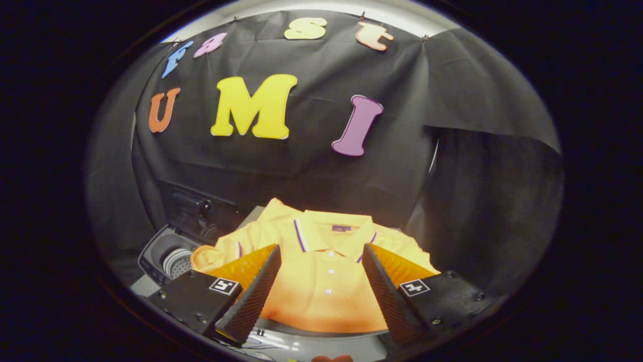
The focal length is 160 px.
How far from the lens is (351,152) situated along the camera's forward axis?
2.140ft

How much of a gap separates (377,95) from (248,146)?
0.603m

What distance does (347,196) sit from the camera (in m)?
0.730

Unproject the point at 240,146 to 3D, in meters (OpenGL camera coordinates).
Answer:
(-0.372, 0.187, -0.616)

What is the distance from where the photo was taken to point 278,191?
2.335 ft

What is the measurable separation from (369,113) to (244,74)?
1.978 ft

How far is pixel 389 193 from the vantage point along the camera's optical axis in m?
0.722

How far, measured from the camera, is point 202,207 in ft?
1.194

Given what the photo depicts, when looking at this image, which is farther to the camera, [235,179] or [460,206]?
[235,179]

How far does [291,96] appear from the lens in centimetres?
55.4

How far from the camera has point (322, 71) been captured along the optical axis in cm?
51.3

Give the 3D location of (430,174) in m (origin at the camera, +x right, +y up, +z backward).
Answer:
(0.485, 0.050, -0.640)

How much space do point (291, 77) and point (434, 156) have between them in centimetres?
74.7

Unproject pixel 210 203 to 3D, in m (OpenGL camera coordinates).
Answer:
(-0.324, -0.065, -0.367)

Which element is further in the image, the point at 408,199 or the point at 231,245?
the point at 408,199

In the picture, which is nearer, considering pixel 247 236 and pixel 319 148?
pixel 247 236

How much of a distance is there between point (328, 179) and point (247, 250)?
530 millimetres

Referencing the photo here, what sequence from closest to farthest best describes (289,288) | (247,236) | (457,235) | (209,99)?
(289,288)
(247,236)
(457,235)
(209,99)

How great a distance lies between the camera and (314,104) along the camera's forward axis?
0.575 metres

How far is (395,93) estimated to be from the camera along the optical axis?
563mm

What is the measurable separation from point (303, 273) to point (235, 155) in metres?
0.642

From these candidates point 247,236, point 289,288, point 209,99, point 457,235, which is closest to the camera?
point 289,288

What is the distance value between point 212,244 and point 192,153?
0.560m
